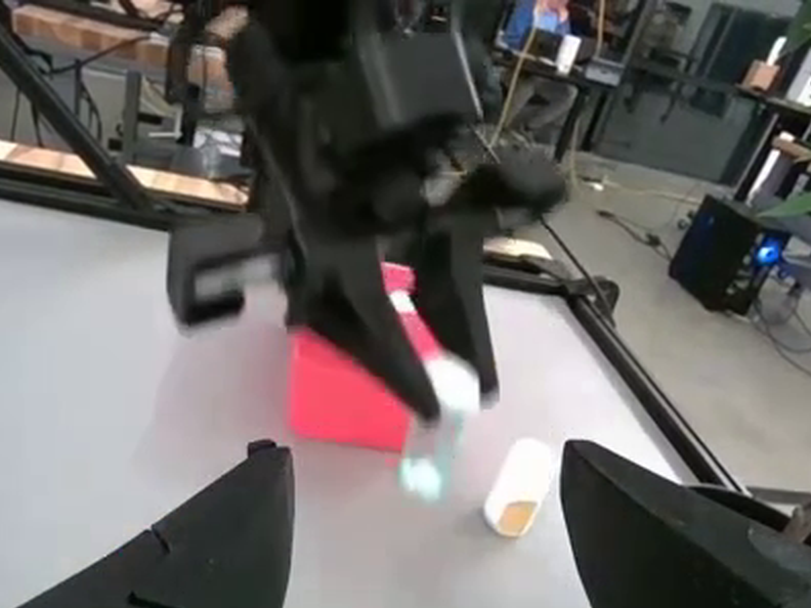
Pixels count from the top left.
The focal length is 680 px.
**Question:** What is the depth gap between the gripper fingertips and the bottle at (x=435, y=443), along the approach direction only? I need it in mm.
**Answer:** 167 mm

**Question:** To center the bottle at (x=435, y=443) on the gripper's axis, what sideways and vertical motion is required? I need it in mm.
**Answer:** 12 mm right, 79 mm down

